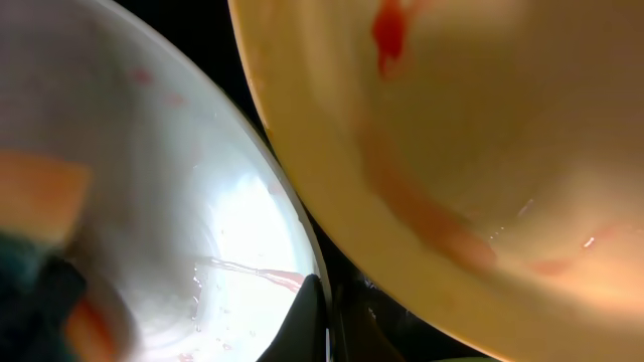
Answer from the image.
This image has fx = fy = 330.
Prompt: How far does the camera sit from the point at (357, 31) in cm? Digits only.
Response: 7.4

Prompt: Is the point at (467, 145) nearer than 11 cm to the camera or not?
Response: Yes.

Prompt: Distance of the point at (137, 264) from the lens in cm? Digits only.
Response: 12.0

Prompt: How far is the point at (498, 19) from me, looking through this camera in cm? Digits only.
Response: 6.9

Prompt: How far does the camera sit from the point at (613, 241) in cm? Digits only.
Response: 8.4

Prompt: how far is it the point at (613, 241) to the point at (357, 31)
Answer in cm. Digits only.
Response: 8.4

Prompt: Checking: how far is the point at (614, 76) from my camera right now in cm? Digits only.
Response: 7.0

